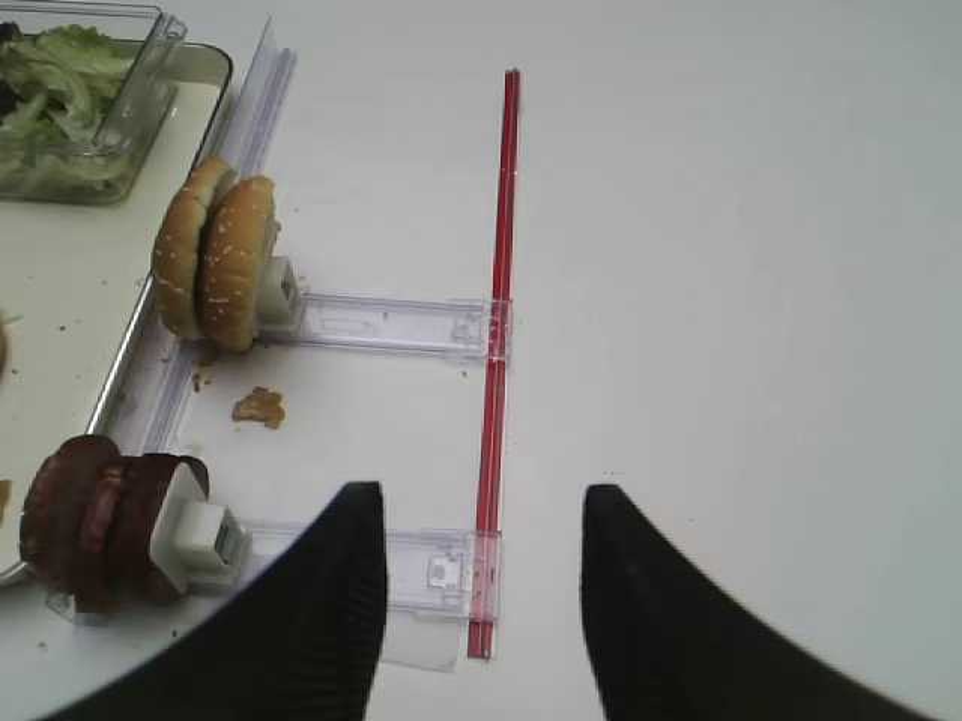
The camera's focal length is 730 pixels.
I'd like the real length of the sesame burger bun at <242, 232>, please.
8.1 centimeters
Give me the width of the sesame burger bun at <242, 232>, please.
2.7 centimeters
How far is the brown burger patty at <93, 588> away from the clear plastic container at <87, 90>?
31.6 centimeters
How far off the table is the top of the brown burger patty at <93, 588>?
6.1 centimeters
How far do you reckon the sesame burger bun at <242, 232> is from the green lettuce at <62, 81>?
21.9 centimeters
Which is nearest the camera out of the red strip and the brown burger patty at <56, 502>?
the brown burger patty
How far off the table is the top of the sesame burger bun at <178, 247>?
9.3 centimeters
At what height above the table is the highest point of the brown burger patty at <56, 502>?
7.6 centimeters
